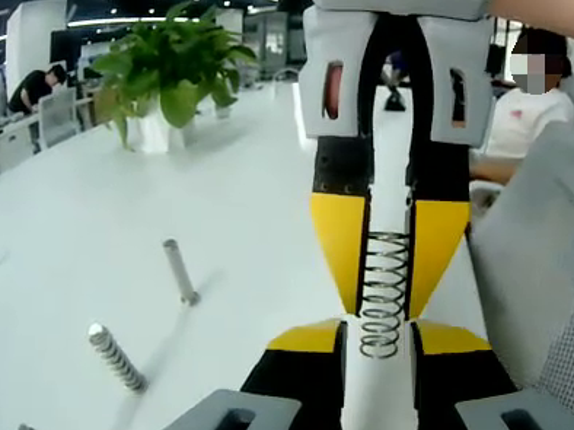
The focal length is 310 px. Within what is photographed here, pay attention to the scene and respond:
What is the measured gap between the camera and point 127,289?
26.6cm

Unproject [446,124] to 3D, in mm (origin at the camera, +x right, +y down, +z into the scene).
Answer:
(60, -35, 103)

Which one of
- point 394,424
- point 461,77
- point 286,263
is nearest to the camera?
point 461,77

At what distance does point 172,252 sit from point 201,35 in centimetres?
45.8

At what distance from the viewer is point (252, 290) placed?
261 millimetres

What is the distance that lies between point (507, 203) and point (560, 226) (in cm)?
7.9

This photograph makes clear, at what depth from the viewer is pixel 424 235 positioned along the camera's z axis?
106mm

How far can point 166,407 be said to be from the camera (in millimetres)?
164

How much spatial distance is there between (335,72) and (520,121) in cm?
96.7

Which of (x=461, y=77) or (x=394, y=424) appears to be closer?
(x=461, y=77)

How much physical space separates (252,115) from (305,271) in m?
0.721

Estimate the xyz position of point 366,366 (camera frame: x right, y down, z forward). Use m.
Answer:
(0.047, 0.102, 0.184)

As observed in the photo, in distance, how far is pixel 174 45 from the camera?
47.8cm

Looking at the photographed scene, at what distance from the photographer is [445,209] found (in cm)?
10.3

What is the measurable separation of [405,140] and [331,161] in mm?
573

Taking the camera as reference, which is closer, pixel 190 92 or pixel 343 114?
pixel 343 114

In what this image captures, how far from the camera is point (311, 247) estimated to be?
12.21 inches

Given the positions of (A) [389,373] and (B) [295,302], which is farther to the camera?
(B) [295,302]

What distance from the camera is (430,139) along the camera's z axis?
0.105 m

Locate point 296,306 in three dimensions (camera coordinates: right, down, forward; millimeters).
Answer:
(5, 73, 241)

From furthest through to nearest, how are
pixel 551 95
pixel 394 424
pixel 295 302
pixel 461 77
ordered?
pixel 551 95 → pixel 295 302 → pixel 394 424 → pixel 461 77

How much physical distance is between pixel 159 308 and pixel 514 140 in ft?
3.362

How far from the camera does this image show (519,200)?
0.741 ft
